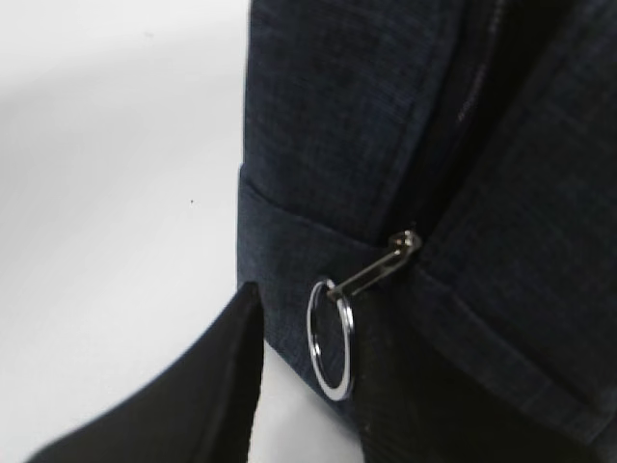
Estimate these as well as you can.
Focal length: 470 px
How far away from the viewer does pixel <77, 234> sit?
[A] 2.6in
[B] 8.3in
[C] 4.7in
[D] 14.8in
B

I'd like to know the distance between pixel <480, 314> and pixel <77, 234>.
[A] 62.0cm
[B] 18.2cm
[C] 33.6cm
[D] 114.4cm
B

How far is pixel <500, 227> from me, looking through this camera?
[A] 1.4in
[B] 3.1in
B

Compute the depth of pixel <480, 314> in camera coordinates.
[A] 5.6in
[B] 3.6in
B

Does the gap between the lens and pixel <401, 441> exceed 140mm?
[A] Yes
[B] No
B

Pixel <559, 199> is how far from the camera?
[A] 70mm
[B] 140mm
A

